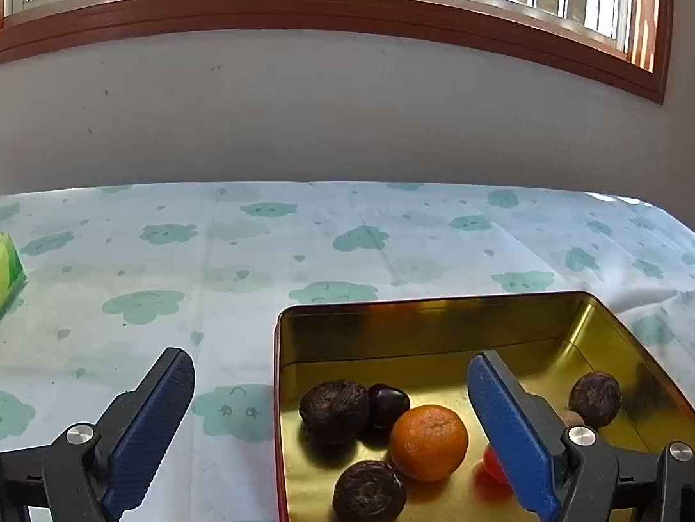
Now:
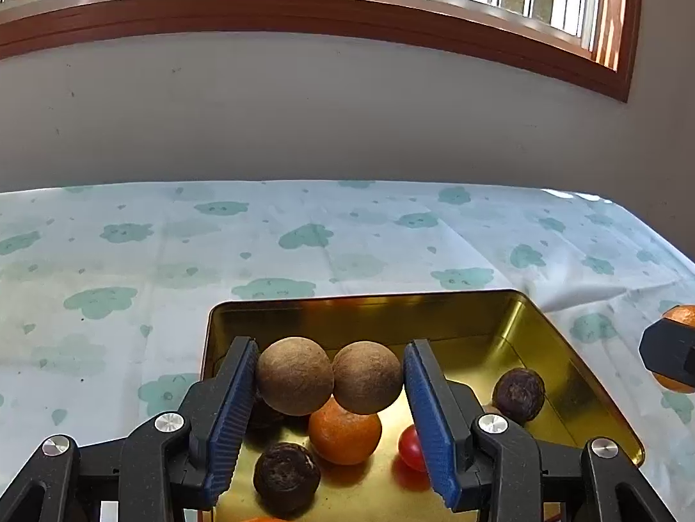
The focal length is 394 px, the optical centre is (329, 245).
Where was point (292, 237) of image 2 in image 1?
[347, 240]
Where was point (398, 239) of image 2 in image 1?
[454, 242]
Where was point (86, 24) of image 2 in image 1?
[118, 21]
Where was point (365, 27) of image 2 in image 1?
[409, 26]
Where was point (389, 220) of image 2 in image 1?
[442, 223]
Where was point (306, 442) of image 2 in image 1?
[384, 458]
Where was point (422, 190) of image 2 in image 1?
[471, 193]
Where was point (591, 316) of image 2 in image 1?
[648, 318]
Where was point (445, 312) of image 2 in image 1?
[518, 316]
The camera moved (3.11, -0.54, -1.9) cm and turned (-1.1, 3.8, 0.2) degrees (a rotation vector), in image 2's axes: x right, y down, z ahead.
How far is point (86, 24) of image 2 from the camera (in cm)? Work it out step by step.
In image 1: (118, 21)
Lens distortion: too large to triangulate
Depth by eye ~ 47.9 cm
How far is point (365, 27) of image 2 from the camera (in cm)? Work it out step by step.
In image 1: (409, 26)
Lens distortion: too large to triangulate
Depth by eye ~ 57.2 cm
